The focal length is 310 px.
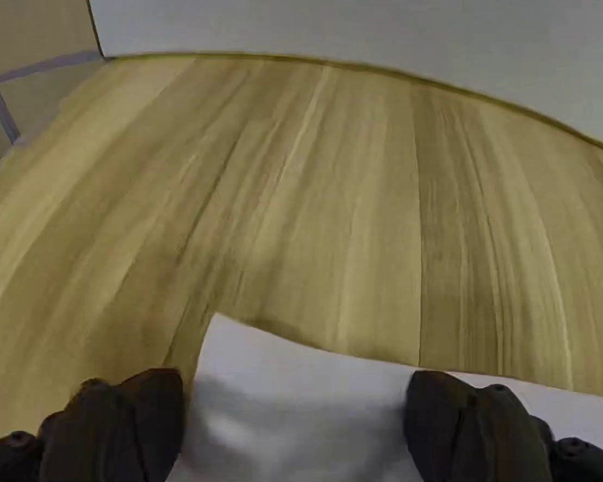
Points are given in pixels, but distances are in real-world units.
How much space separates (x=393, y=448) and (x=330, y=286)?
78 millimetres

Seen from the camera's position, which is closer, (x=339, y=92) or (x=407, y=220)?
(x=407, y=220)

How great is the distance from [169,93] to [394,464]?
31.3 cm

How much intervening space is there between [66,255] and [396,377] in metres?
0.188

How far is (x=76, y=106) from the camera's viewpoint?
24.9 centimetres

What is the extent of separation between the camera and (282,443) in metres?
0.100

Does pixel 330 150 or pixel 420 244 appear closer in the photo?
pixel 420 244

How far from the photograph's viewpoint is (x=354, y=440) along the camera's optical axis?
4.02 inches

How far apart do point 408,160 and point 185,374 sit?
0.186m

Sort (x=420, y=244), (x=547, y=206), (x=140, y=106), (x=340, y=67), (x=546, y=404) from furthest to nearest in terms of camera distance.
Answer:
(x=340, y=67), (x=140, y=106), (x=547, y=206), (x=420, y=244), (x=546, y=404)

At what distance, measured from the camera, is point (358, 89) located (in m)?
0.255

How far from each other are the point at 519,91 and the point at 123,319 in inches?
15.25

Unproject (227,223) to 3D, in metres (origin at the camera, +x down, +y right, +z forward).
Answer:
(-0.010, -0.041, 0.166)

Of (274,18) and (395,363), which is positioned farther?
(274,18)

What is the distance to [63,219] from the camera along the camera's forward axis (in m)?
0.164

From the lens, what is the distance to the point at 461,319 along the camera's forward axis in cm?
13.6

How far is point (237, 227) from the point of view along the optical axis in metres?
0.164

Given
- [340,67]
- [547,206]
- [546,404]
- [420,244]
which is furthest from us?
[340,67]

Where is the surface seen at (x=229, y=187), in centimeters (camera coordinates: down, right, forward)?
(-3.2, -4.3, 18.1)

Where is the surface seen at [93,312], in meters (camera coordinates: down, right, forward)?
(0.036, -0.104, 0.131)

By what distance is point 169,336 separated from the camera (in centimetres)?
12.8

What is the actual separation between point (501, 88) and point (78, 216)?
38.9cm

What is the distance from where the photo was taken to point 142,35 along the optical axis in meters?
0.287
